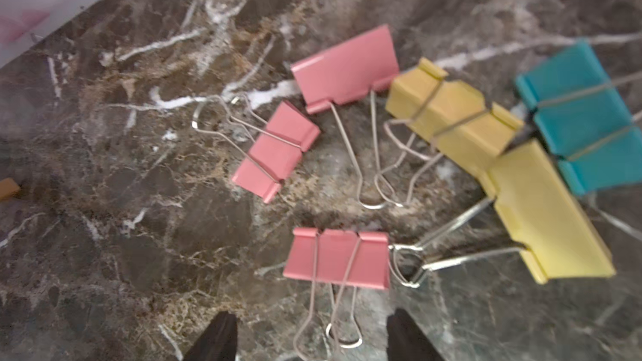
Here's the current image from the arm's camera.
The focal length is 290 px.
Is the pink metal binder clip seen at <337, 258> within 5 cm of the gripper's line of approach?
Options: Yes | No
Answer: Yes
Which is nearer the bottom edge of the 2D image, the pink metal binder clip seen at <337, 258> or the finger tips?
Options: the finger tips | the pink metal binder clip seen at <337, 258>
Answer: the finger tips
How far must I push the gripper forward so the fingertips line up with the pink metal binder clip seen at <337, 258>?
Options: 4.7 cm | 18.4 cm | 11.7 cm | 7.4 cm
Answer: 4.7 cm
